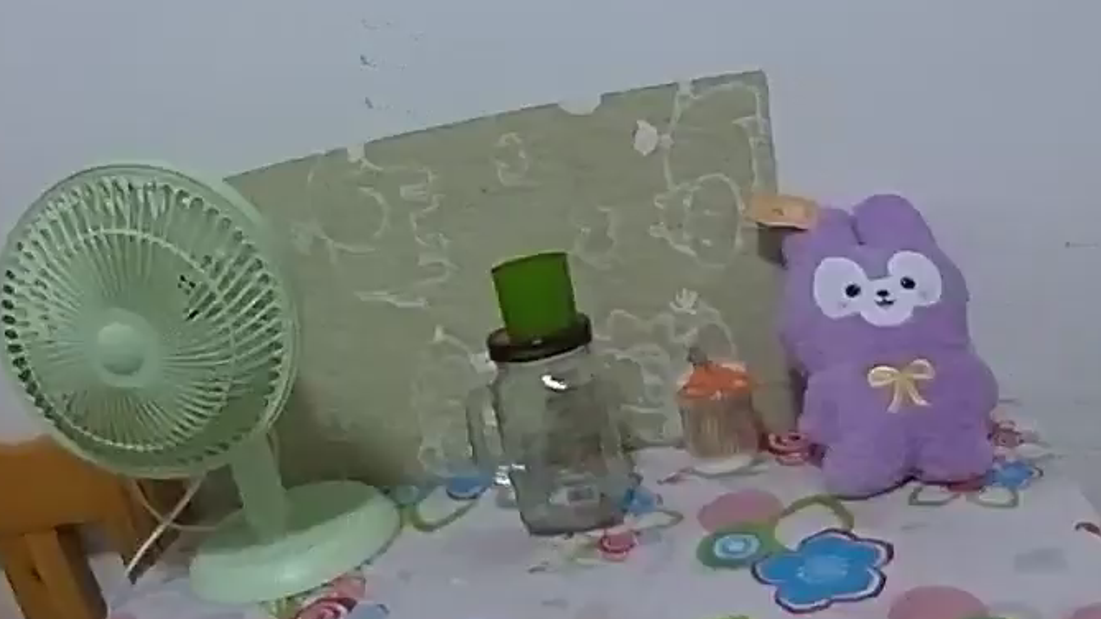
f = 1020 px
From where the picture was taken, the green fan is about 57 centimetres away.
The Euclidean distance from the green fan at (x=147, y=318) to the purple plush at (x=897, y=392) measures 48 centimetres.
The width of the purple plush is 12 centimetres.
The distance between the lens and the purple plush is 64 centimetres.
